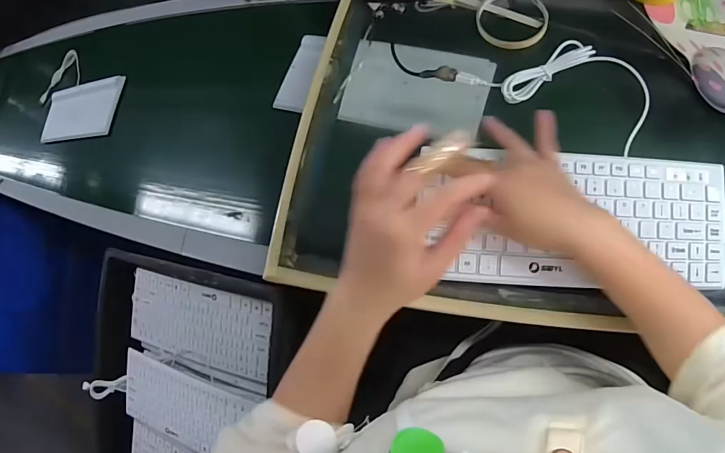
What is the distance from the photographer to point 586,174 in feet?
1.205

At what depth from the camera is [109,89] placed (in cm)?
78.4

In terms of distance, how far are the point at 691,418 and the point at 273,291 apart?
20.24 inches

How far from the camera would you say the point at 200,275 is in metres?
0.635

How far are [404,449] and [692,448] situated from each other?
0.166m

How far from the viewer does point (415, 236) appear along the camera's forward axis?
29.9 centimetres

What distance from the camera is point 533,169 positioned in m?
0.336

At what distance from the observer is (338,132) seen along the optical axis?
52.7 centimetres

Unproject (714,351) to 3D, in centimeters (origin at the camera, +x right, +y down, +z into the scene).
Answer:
(25.6, 10.2, 24.9)

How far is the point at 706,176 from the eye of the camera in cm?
32.7

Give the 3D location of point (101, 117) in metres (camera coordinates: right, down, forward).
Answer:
(-0.541, -0.198, 0.768)

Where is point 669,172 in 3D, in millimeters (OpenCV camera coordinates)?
(283, -48, 342)

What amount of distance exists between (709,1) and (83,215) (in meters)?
1.039

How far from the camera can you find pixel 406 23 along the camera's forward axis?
604mm

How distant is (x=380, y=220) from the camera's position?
1.001 ft
